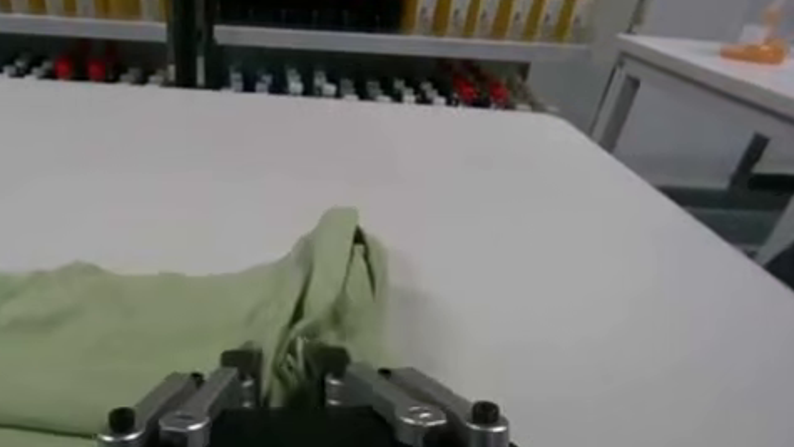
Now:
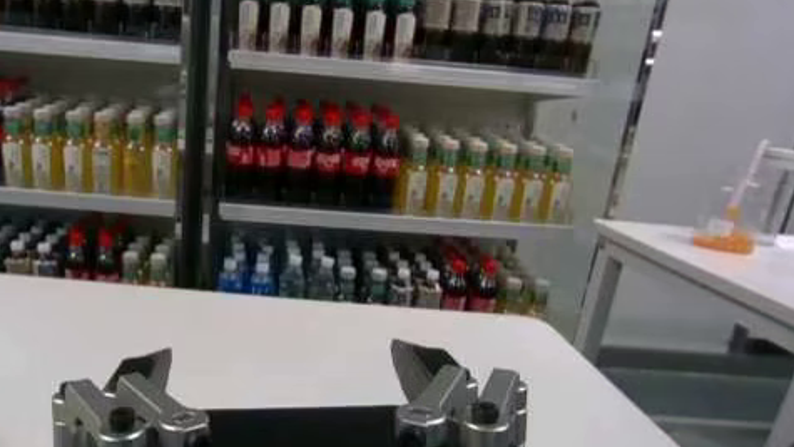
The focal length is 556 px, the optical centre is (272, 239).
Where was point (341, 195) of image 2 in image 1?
[345, 13]
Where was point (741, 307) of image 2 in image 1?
[767, 115]
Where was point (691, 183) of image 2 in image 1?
[724, 4]
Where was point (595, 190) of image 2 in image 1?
[622, 2]
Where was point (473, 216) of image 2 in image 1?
[486, 36]
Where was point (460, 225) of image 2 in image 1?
[471, 46]
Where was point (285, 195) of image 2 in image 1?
[284, 14]
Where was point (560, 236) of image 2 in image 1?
[576, 58]
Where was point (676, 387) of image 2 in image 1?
hidden
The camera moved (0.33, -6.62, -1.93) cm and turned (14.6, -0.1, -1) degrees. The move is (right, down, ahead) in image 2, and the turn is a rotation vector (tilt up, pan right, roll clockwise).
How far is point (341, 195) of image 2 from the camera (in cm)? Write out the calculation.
Match in image 1: (345, 13)
Lens distortion: small
Corrected for the turn = (345, 13) rotated by (-14.6, 0.1, 1) degrees = (344, 167)
Parallax in y = 167 − 195 = -28 px
Pixels from centre = 167 − 239 = -72 px
Depth = (focal length × move down − pixels from centre × move ahead) ÷ parallax = (556 × (-6.62) − (-72) × (-1.93)) ÷ (-28) = (-3680.72 − 138.96) ÷ (-28) = -3819.68 ÷ (-28) = 136.4 cm
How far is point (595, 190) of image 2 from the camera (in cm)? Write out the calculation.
Match in image 1: (622, 2)
Lens distortion: small
Corrected for the turn = (622, 2) rotated by (-14.6, 0.1, 1) degrees = (602, 161)
Parallax in y = 161 − 190 = -29 px
Pixels from centre = 161 − 239 = -78 px
Depth = (focal length × move down − pixels from centre × move ahead) ÷ parallax = (556 × (-6.62) − (-78) × (-1.93)) ÷ (-29) = (-3680.72 − 150.54) ÷ (-29) = -3831.26 ÷ (-29) = 132.1 cm
